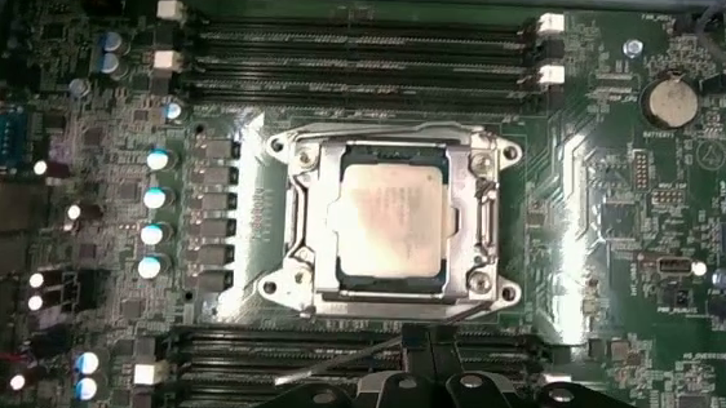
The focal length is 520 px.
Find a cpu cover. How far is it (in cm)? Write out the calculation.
Location: (483, 211)
Opposite edges: (382, 319), (384, 127)
Apparent size = √((384 - 382)² + (319 - 127)²) = 192 px
True size ≈ 7.5 cm
Distance from the camera = focal length × true size / apparent size = 520 × 7.5 / 192 = 20.3 cm
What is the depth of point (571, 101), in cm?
21.1
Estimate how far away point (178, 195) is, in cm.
20.3
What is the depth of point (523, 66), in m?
0.21
